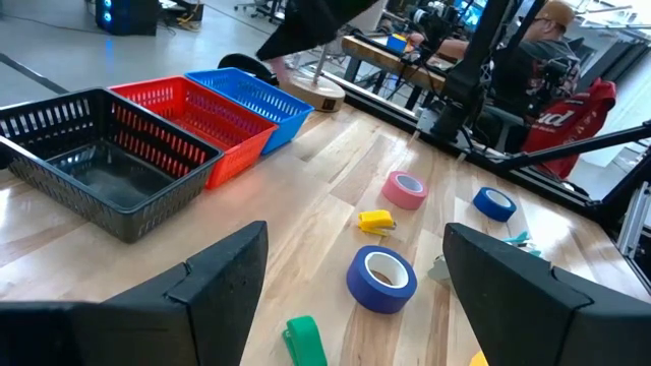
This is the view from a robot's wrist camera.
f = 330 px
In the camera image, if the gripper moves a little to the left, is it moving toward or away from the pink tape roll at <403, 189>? away from
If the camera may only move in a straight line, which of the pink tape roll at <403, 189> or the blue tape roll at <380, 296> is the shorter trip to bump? the blue tape roll
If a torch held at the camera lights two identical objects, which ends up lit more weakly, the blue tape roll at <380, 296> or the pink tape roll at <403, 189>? the pink tape roll
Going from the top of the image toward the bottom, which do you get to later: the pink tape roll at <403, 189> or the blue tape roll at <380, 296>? the blue tape roll
